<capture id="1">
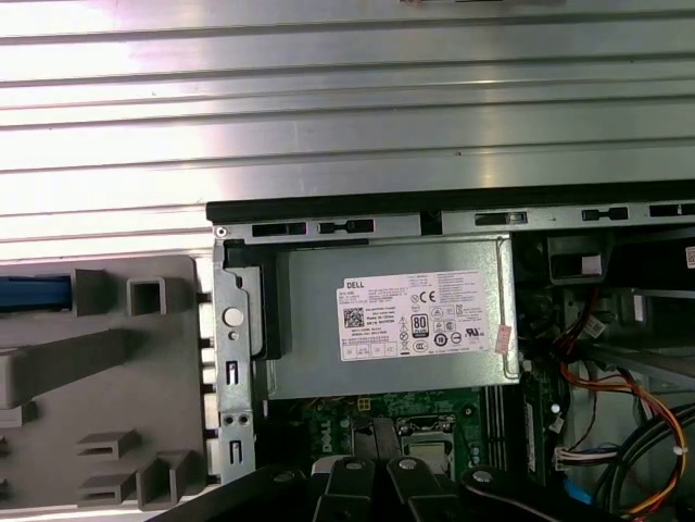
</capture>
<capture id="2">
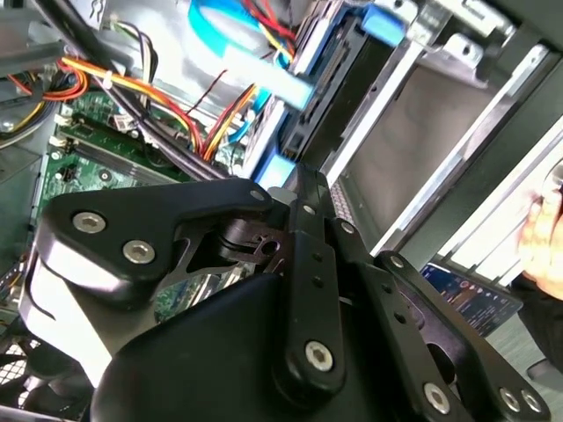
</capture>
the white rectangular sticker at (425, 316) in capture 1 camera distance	8.8 inches
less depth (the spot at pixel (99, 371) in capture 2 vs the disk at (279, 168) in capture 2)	the spot at pixel (99, 371) in capture 2
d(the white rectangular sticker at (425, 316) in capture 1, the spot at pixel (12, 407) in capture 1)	9.0 inches
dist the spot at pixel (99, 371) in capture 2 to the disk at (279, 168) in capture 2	4.8 inches
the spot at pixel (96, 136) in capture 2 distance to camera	11.1 inches
